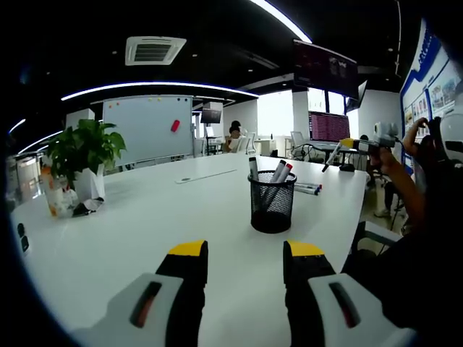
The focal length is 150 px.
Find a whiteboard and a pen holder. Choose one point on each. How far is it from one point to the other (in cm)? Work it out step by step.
Whiteboard: at (143, 118), depth ~ 107.7 cm
Pen holder: at (270, 198), depth ~ 24.6 cm
Gap in the image plane ~ 105.0 cm
Depth gap = 107.7 - 24.6 = 83.1 cm
Total distance = sqrt(gap in the image plane**2 + depth gap**2) = sqrt(105.0**2 + 83.1**2) = 133.9 cm
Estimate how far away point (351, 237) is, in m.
0.213
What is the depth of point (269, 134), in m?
5.397
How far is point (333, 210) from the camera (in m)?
0.319
